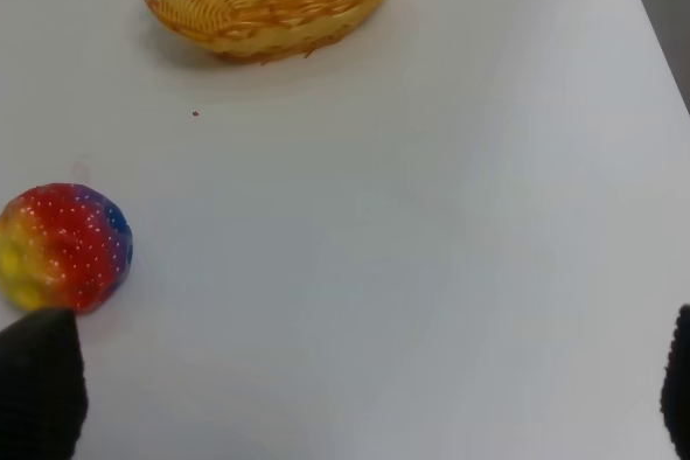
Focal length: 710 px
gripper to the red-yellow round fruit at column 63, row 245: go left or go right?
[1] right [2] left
2
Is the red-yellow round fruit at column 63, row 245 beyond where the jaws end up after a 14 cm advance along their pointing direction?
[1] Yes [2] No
1
